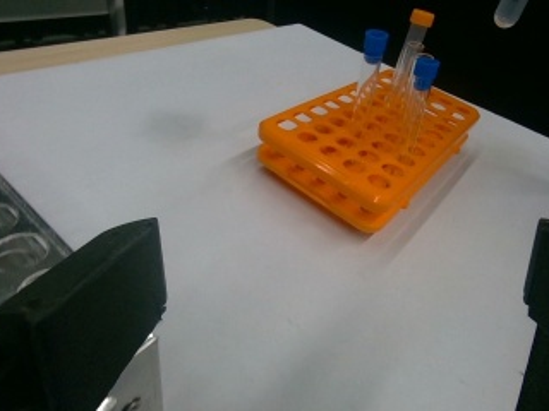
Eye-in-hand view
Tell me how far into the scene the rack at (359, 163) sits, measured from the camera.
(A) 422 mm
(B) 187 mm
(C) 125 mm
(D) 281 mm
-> D
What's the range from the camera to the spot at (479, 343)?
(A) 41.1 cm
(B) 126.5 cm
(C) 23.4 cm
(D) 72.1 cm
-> C
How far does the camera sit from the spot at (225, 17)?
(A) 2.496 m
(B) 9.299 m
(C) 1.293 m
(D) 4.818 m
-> A
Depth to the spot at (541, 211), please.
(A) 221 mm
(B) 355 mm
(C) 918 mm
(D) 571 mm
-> B
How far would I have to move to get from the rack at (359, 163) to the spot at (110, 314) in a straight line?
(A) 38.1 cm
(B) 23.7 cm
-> B
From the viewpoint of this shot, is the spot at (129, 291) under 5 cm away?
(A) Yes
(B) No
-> B
